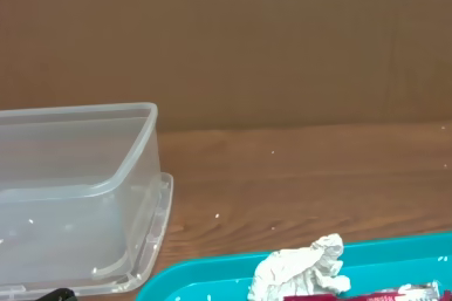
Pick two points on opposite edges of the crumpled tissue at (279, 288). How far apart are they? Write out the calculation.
Actual span ≈ 7.7 cm
Endpoints: (248, 298), (339, 270)
Span in the image = sqrt((339 - 248)^2 + (298 - 270)^2) = 95 px
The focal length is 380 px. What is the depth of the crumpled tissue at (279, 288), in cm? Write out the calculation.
Distance from the camera = focal length * actual span / span in the image = 380 * 7.7 / 95 = 30.8 cm
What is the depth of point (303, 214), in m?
0.412
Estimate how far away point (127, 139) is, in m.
0.428
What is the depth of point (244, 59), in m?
0.566
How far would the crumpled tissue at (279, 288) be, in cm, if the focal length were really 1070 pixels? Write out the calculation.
Distance from the camera = focal length * actual span / span in the image = 1070 * 7.7 / 95 = 86.7 cm
